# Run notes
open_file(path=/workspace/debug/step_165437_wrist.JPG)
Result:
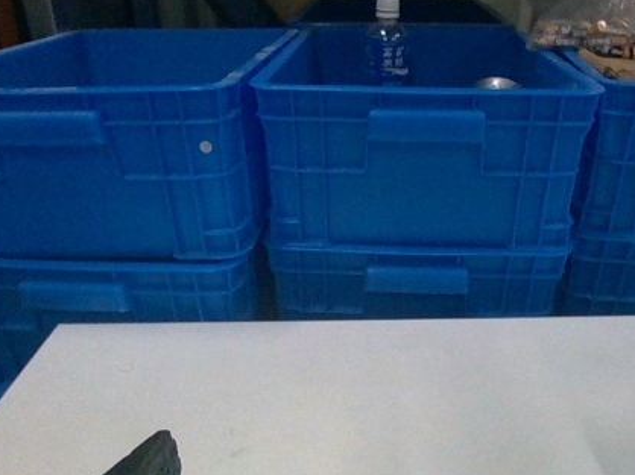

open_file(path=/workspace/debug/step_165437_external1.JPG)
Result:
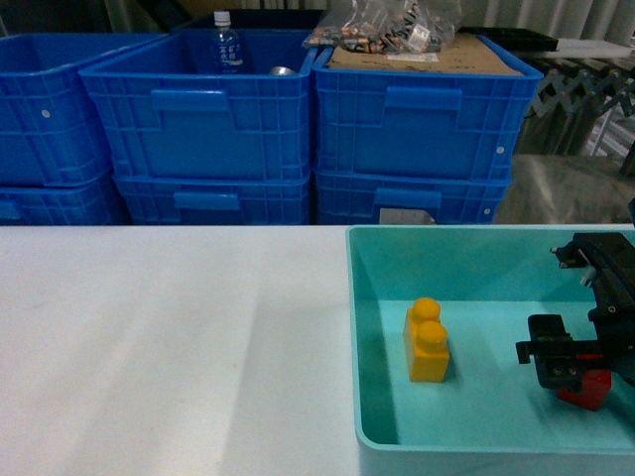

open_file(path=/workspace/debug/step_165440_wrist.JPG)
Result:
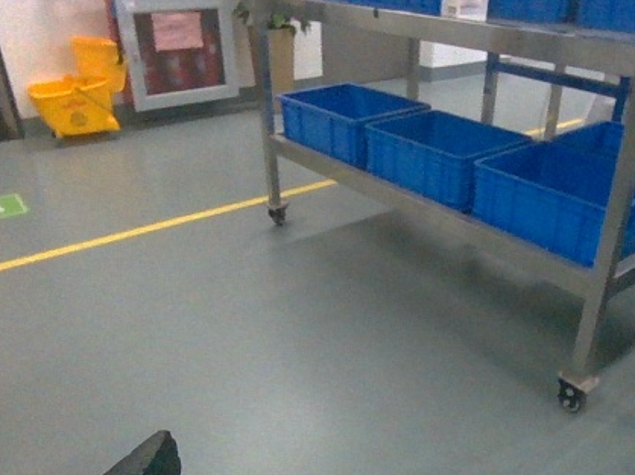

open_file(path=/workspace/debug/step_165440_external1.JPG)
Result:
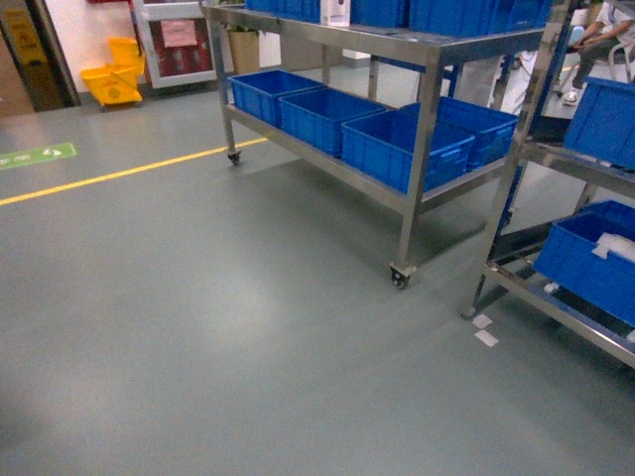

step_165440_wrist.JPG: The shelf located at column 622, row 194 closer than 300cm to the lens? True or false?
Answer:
true
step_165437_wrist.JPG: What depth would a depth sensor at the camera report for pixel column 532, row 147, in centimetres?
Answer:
56.0cm
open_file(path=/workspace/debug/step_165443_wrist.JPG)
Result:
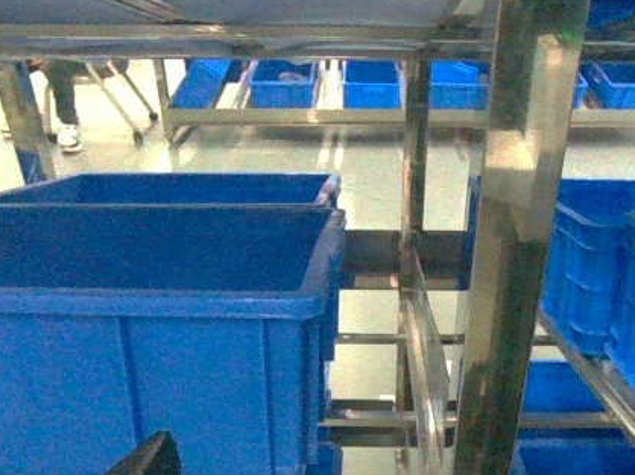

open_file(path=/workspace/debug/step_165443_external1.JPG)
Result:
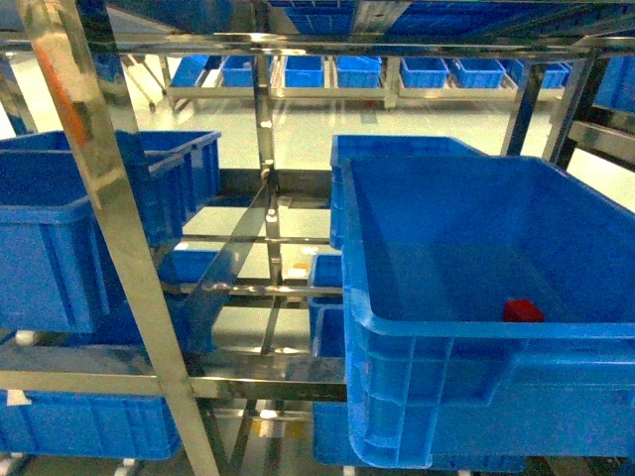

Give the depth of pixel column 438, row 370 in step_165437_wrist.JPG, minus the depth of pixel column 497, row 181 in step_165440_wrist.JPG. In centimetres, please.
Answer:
-105.8cm
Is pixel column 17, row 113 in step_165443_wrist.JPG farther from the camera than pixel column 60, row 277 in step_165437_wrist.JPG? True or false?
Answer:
true
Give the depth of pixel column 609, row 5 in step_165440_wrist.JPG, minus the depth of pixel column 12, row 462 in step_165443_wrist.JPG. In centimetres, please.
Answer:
97.2cm
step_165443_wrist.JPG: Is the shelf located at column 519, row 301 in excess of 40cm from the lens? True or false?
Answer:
false
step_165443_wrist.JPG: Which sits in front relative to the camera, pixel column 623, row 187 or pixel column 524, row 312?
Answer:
pixel column 524, row 312
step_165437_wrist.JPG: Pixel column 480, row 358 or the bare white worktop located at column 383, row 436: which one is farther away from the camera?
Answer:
pixel column 480, row 358
